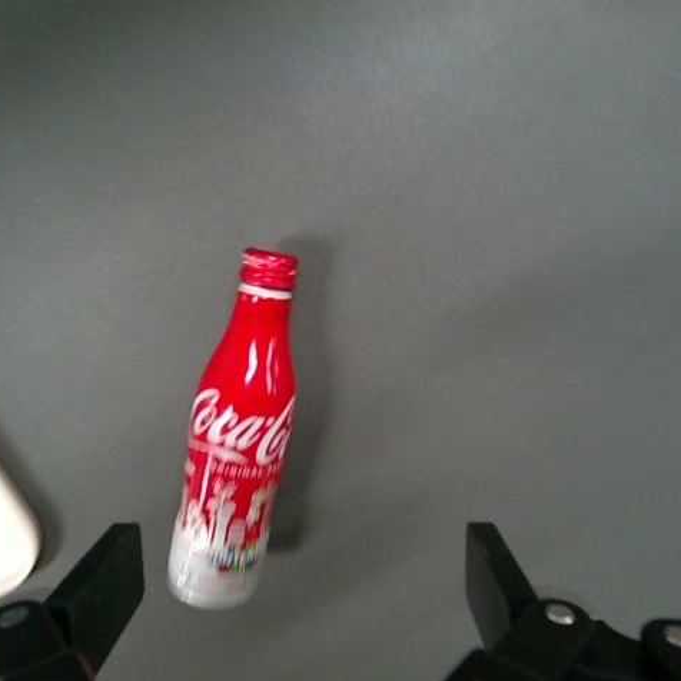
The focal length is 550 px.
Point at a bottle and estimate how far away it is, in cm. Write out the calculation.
Pixel: (242, 415)
Edge pixels: (209, 607), (269, 250)
Span in pixels = √((269 − 209)² + (607 − 250)²) = 362 px
True span ≈ 17.7 cm
Distance from the camera = focal length × true span / span in pixels = 550 × 17.7 / 362 = 26.9 cm
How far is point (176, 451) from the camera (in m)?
0.318
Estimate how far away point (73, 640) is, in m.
0.106
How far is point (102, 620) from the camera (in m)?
0.118
